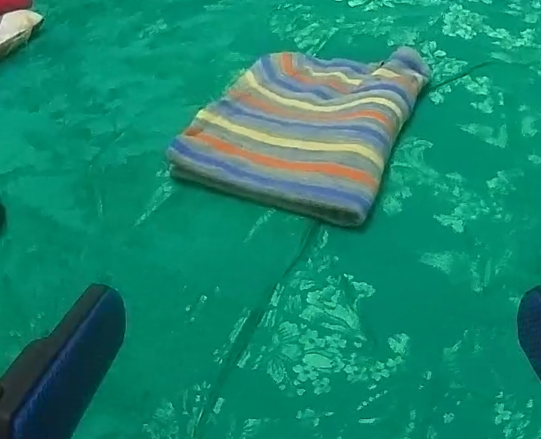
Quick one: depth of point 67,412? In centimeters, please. 8.6 centimeters.
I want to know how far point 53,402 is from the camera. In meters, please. Estimated at 0.081 meters.
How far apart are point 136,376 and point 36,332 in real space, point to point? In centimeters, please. They're about 9.2 centimeters apart.
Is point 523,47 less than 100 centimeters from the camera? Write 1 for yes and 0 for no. 1
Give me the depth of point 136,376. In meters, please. Estimated at 0.284 meters.
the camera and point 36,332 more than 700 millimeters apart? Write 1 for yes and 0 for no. 0
